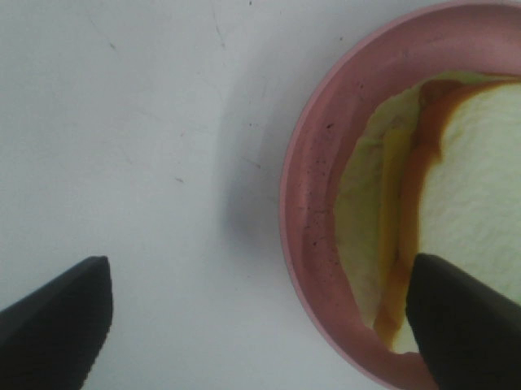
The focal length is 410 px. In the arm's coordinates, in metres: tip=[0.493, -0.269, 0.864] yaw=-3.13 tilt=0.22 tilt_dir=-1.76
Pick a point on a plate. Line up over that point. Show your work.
Plate: pixel (304, 211)
Going straight down, the gripper lands at: (247, 204)
Offset right in the picture ≈ 0.031 m
Offset up in the picture ≈ -0.001 m
Picture right, in the arm's axes = (cos(yaw), sin(yaw)) = (cos(-3.13), sin(-3.13)) = (-1.000, -0.012)
Picture up, in the arm's axes = (-sin(yaw), cos(yaw)) = (0.012, -1.000)
Move = offset right · picture right + offset up · picture up = 0.031 · (-1.000, -0.012) + (-0.001) · (0.012, -1.000) = (-0.031, 0.001) m
Goal = tip + move = (0.493, -0.269) + (-0.031, 0.001) = (0.462, -0.268) m
Distance to move = √((-0.031)² + 0.001²) = 0.031 m
Lined up already (within 0.02 m)? 0.031 ≥ 0.02, so no
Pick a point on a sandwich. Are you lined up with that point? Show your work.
Sandwich: pixel (480, 178)
Going straight down, the gripper lands at: (247, 204)
Offset right in the picture ≈ 0.104 m
Offset up in the picture ≈ 0.024 m
Picture right, in the arm's axes = (cos(yaw), sin(yaw)) = (cos(-3.13), sin(-3.13)) = (-1.000, -0.012)
Picture up, in the arm's axes = (-sin(yaw), cos(yaw)) = (0.012, -1.000)
Move = offset right · picture right + offset up · picture up = 0.104 · (-1.000, -0.012) + 0.024 · (0.012, -1.000) = (-0.104, -0.025) m
Goal = tip + move = (0.493, -0.269) + (-0.104, -0.025) = (0.389, -0.294) m
Distance to move = √((-0.104)² + (-0.025)²) = 0.107 m
Lined up (within 0.02 m)? 0.107 ≥ 0.02, so no
